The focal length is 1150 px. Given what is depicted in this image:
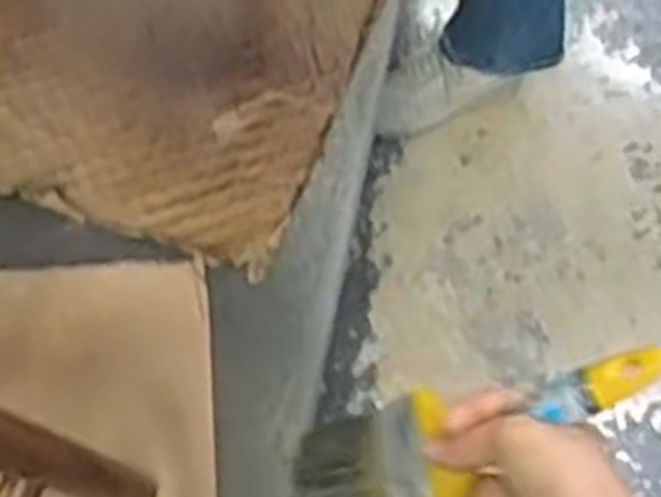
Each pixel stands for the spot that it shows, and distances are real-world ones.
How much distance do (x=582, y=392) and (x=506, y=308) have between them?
96.3 centimetres

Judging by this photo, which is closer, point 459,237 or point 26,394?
point 26,394

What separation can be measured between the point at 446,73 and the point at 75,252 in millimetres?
701

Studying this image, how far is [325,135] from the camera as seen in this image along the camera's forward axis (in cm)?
118.9

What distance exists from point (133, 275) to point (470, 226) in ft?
2.02

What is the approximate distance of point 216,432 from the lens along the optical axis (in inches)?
41.93

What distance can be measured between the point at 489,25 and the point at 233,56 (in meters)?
0.42

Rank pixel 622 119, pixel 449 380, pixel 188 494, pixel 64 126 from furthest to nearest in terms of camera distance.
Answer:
1. pixel 622 119
2. pixel 449 380
3. pixel 64 126
4. pixel 188 494

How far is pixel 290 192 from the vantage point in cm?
116.3

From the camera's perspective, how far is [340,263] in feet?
3.76

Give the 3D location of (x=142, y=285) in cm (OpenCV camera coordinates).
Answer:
(-18.1, 3.6, 111.2)

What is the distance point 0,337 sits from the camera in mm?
1094

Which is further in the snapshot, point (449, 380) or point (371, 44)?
point (449, 380)

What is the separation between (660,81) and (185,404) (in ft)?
3.17

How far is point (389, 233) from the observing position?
1.59m

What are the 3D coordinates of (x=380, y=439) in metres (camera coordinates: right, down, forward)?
(0.029, 0.110, 0.669)

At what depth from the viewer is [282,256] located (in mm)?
1129

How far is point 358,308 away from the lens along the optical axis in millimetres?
1552

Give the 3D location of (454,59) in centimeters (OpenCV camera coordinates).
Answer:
(17.4, -26.4, 160.9)

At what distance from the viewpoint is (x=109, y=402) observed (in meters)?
1.07

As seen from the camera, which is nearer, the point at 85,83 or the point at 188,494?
the point at 188,494

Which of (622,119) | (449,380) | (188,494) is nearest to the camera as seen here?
(188,494)

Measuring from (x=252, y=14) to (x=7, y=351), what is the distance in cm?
43.3
